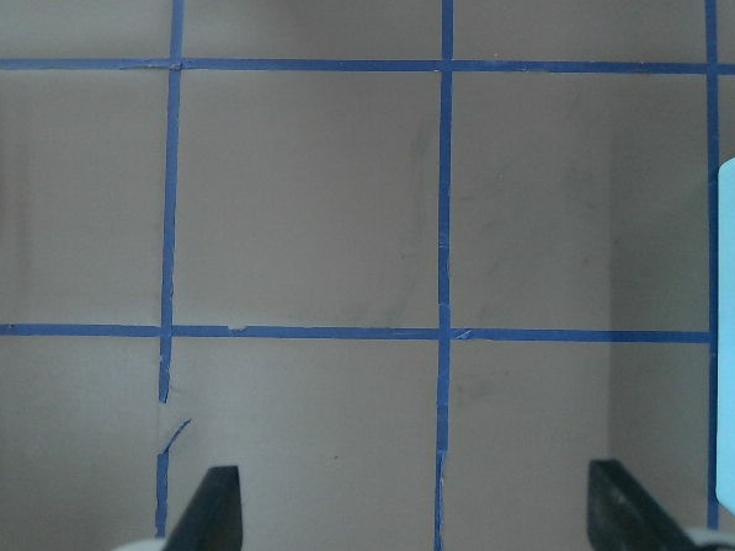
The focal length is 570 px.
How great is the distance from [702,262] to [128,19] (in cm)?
55.9

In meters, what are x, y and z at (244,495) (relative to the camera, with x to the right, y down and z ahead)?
(-0.109, 0.194, 0.507)

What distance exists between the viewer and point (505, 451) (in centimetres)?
50.3

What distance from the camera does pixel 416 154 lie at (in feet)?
1.661

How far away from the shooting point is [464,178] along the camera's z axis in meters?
0.505

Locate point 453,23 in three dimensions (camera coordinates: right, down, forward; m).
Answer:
(0.077, -0.226, 0.506)

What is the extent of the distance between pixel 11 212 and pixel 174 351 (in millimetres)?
193

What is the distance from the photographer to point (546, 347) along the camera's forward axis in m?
0.503

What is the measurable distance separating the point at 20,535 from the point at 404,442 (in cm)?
35.2

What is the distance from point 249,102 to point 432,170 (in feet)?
0.575

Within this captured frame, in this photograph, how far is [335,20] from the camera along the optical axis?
20.00 inches

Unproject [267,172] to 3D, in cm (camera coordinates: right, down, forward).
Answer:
(-8.9, -9.2, 50.8)

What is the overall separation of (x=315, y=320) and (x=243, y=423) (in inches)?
4.40

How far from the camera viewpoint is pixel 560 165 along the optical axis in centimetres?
50.4

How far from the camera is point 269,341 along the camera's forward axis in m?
0.508

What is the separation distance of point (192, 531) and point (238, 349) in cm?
40.2

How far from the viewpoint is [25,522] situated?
51.0 cm

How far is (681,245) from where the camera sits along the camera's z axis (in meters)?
0.501
